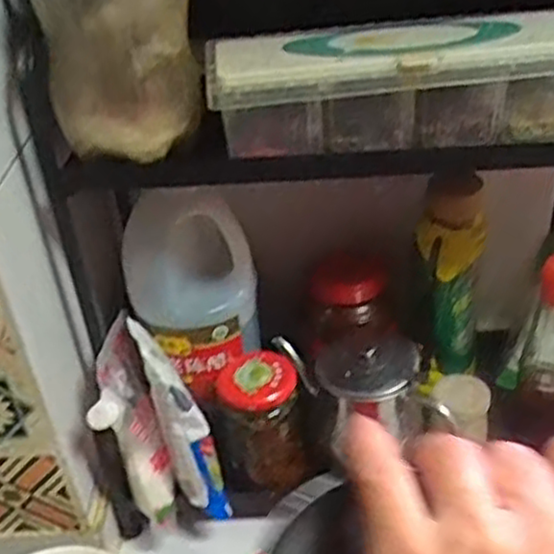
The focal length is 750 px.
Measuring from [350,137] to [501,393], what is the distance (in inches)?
16.08

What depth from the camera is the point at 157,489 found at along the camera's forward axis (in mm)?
670

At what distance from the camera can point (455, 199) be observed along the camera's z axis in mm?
659

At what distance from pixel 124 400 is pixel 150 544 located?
6.33 inches

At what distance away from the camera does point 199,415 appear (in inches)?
24.51

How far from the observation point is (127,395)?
2.159 feet

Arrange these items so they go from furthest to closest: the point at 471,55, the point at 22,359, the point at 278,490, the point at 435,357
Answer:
the point at 435,357 → the point at 278,490 → the point at 22,359 → the point at 471,55

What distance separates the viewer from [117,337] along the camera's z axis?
2.222 feet

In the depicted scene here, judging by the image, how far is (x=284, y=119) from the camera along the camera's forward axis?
0.531 meters

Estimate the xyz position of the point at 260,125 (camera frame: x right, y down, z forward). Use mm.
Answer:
(-11, -106, 536)

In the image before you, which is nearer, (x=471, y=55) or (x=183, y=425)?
(x=471, y=55)

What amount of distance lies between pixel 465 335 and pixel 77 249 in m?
0.409

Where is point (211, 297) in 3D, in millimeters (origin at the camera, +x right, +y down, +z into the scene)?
(-59, 19, 686)

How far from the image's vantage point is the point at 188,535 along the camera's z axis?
71.0 cm

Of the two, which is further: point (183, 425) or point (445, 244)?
point (445, 244)

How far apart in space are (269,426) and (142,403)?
0.115m

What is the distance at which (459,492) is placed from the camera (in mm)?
200

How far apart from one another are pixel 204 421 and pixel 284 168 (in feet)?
0.740

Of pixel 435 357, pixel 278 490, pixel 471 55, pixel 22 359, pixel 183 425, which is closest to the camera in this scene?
pixel 471 55

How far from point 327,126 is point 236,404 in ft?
0.826

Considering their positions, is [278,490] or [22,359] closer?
[22,359]

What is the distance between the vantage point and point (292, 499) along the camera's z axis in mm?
695

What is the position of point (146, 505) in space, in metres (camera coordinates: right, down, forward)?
(-0.118, 0.207, 0.675)
